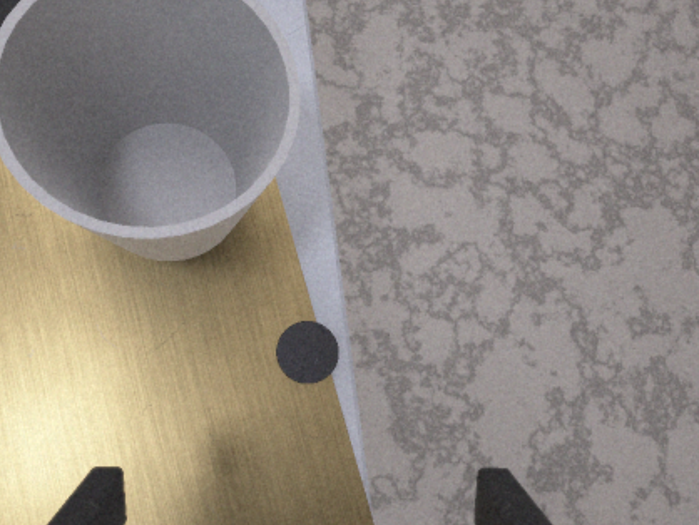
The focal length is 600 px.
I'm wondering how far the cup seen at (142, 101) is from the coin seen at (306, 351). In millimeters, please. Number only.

109

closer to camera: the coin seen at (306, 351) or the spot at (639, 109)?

coin seen at (306, 351)

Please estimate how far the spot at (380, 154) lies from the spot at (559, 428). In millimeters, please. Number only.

519

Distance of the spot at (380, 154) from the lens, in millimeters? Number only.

999

